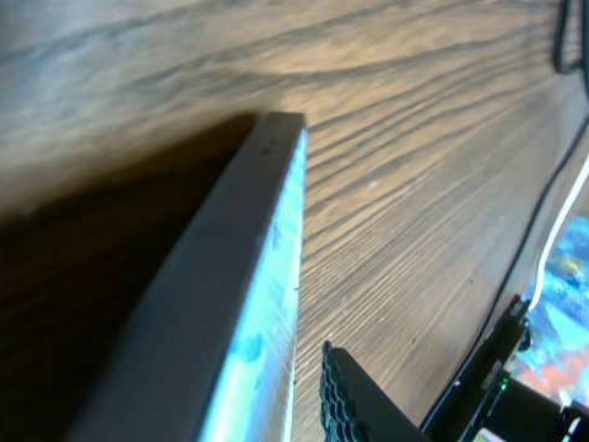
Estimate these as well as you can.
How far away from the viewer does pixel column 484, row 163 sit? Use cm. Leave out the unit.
19.8
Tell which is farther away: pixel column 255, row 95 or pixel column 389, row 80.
pixel column 389, row 80
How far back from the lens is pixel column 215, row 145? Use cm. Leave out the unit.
7.1
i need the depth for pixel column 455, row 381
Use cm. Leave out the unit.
40.2
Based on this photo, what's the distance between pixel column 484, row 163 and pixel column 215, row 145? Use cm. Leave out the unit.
16.6
